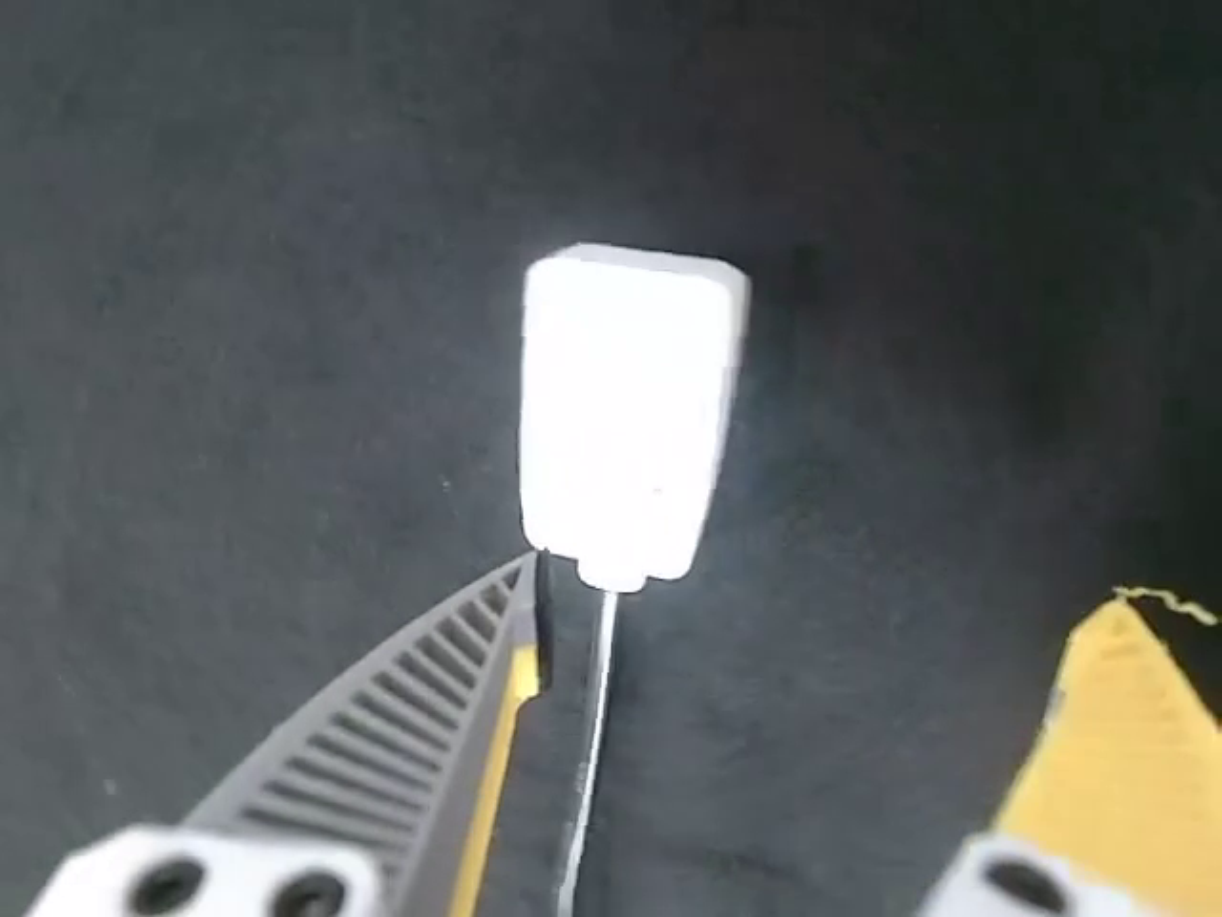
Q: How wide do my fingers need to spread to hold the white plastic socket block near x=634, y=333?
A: 3.3 cm
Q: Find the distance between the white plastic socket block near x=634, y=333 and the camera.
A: 12.7 cm
